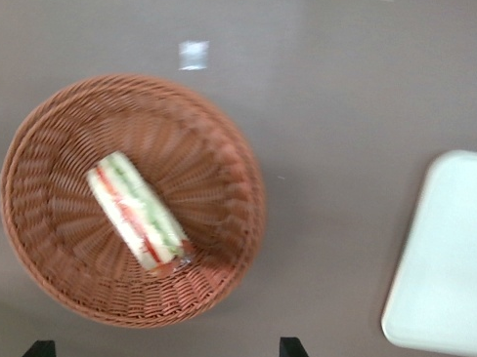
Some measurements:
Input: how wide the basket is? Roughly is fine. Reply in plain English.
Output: It measures about 29 cm.
